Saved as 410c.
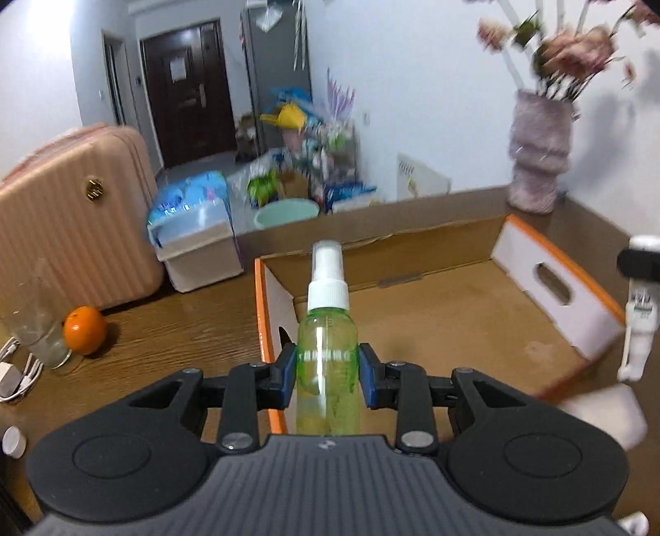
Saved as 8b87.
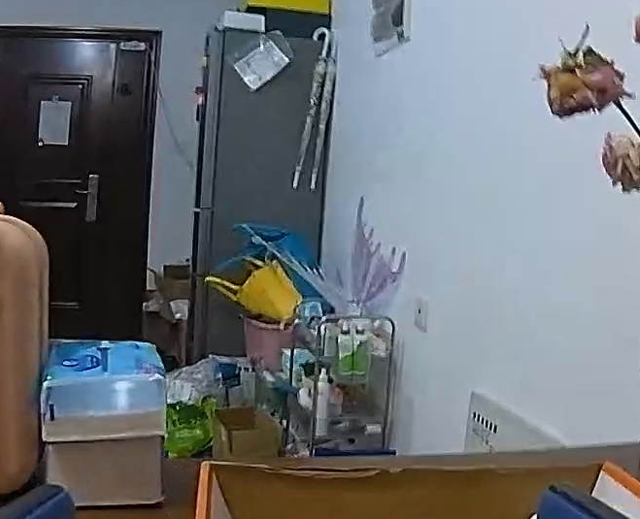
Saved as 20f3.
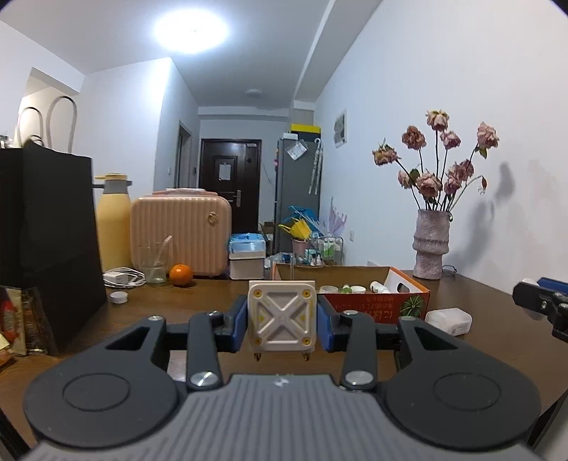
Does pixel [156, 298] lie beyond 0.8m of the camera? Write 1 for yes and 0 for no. 0
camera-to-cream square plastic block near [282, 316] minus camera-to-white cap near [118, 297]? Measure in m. -0.367m
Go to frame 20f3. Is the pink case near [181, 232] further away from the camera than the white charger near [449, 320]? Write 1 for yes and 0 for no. 1
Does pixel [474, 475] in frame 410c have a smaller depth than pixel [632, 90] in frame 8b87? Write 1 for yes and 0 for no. 1
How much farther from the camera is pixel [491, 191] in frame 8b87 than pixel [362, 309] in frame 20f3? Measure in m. 1.222m
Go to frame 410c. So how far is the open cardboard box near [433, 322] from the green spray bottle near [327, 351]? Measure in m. 0.213m
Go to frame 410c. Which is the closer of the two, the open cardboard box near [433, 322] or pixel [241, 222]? The open cardboard box near [433, 322]
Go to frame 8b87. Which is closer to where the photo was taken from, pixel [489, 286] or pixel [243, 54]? Pixel [489, 286]
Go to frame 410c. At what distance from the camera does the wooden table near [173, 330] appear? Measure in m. 0.329m
